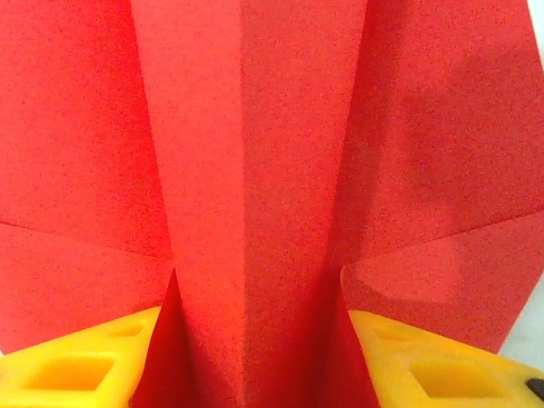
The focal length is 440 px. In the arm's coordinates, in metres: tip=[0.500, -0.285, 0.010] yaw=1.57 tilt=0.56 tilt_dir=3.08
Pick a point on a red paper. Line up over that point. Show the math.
Red paper: at (257, 155)
Spot straight below the gripper: (259, 332)
Error right in the picture ≈ -0.002 m
Error up in the picture ≈ 0.033 m
Picture right, in the arm's axes = (cos(yaw), sin(yaw)) = (cos(1.57), sin(1.57)) = (0.001, 1.000)
Picture up, in the arm's axes = (-sin(yaw), cos(yaw)) = (-1.000, 0.001)
Move = error right × picture right + error up × picture up = -0.002 × (0.001, 1.000) + 0.033 × (-1.000, 0.001) = (-0.033, -0.002) m
Goal = tip + move = (0.500, -0.285) + (-0.033, -0.002) = (0.467, -0.287) m
Length of the move = √((-0.033)² + (-0.002)²) = 0.033 m
Already lined up (within 0.02 m)? 0.033 ≥ 0.02, so no
